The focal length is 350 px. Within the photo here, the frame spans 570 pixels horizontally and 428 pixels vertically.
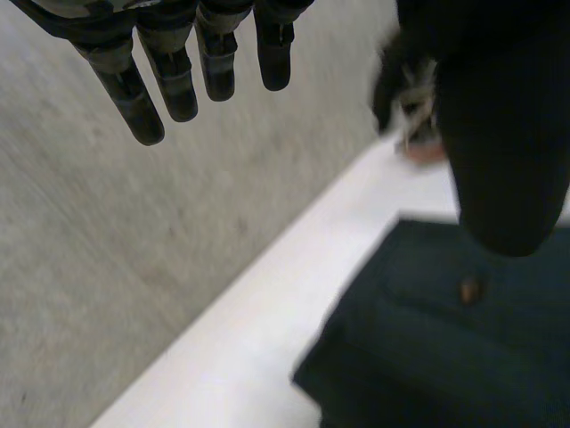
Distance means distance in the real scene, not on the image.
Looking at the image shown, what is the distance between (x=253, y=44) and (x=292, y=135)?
20.3 centimetres

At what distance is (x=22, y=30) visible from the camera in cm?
51.5

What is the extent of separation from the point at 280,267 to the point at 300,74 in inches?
19.77

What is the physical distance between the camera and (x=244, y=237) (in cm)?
69.0

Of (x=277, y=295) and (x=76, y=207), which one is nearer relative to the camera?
(x=277, y=295)

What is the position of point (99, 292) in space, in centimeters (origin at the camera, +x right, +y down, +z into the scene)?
(-29.6, 11.9, 55.2)

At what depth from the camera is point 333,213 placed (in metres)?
0.51

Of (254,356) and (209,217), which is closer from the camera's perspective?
(254,356)

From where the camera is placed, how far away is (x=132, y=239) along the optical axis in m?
0.58

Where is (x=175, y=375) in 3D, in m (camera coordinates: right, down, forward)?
(-0.134, 0.192, 0.421)

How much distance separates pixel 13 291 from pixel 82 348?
0.422ft

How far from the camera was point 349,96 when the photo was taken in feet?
2.84

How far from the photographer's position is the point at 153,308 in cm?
59.5

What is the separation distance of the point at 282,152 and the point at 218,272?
0.939ft

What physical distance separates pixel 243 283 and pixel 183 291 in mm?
171

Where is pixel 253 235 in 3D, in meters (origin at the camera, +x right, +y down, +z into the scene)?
(-0.065, 0.038, 0.700)

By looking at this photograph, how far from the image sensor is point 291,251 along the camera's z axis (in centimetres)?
49.2

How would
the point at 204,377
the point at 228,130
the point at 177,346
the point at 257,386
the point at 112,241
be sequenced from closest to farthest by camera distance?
1. the point at 257,386
2. the point at 204,377
3. the point at 177,346
4. the point at 112,241
5. the point at 228,130

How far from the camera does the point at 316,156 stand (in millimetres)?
797

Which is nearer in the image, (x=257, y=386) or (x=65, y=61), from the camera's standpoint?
(x=257, y=386)

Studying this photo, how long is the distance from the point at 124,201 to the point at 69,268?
0.13 meters

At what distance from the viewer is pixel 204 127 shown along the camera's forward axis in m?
0.66

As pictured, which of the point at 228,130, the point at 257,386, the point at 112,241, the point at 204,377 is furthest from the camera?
the point at 228,130
